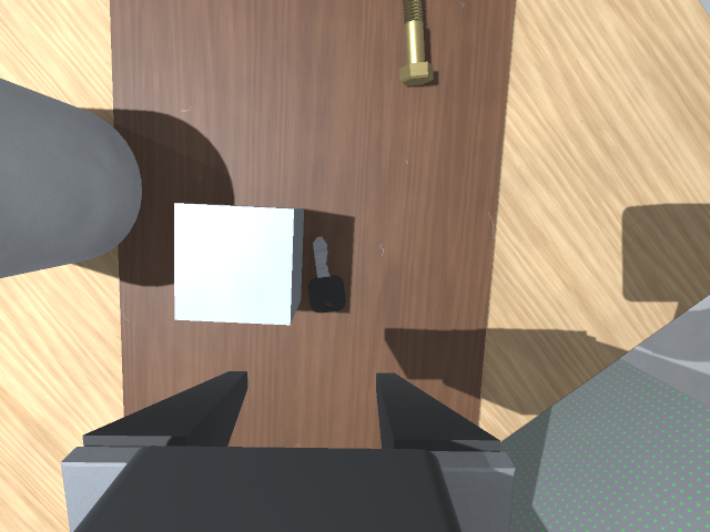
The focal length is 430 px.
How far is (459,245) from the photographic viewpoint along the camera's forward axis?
24.9 cm

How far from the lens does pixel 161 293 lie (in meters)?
0.246

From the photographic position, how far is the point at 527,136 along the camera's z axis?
0.244 metres

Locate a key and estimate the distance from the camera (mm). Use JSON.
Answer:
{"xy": [325, 283], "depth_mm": 246}

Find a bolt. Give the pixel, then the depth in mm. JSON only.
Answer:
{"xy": [415, 47], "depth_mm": 221}

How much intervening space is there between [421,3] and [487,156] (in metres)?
0.087

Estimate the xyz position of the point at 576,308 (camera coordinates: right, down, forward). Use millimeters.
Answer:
(132, 26, 259)

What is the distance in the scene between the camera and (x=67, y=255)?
0.651ft

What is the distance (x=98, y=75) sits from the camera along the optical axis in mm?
231

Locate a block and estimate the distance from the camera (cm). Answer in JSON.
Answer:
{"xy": [237, 263], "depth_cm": 19.2}

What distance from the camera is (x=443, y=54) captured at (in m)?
0.234

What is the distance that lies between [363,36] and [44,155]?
16.5cm

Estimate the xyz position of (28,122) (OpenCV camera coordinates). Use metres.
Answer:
(-0.123, -0.054, 0.156)

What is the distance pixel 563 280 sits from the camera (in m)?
0.256

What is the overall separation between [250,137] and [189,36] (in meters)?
0.062

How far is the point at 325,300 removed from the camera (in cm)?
24.7

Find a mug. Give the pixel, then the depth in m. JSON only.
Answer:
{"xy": [16, 176], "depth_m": 0.144}

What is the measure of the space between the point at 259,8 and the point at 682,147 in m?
0.249
